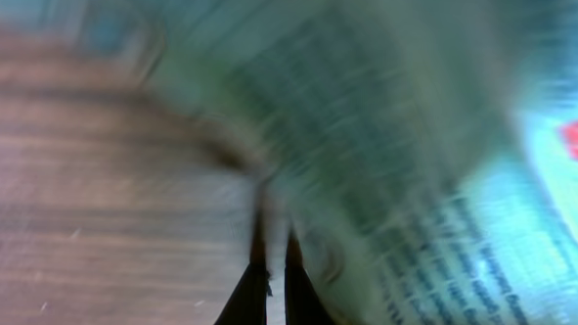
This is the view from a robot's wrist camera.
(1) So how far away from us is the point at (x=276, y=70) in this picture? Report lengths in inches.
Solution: Maybe 2.8 inches.
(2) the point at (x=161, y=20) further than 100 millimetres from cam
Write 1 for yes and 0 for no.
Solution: 0
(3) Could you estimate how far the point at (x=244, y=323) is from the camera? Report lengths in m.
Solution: Looks like 0.060 metres.
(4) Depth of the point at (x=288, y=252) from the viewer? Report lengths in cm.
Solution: Close to 10.0 centimetres.
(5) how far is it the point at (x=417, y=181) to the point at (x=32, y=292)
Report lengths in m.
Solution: I get 0.132 metres.
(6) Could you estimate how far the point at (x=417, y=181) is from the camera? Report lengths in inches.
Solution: Somewhere near 3.4 inches.
